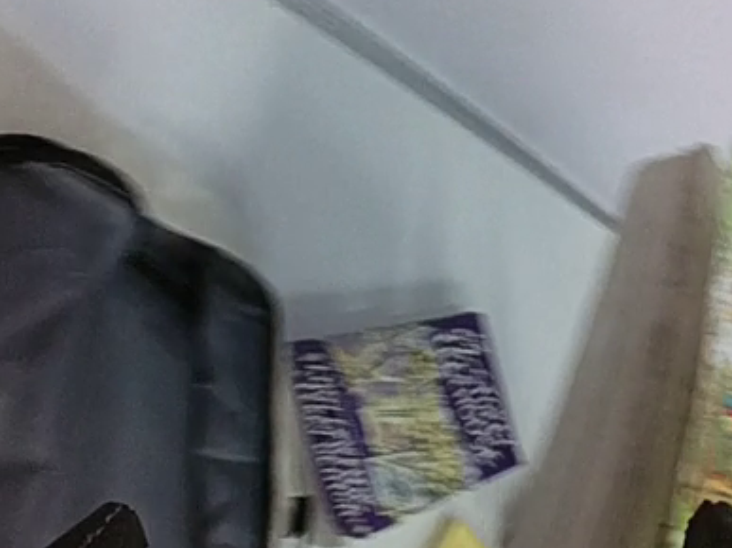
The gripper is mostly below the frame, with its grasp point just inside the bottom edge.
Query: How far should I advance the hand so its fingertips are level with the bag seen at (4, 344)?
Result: 110 millimetres ahead.
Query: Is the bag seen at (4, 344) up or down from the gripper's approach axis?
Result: The gripper should go down.
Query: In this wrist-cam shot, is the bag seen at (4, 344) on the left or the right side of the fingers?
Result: Should be left.
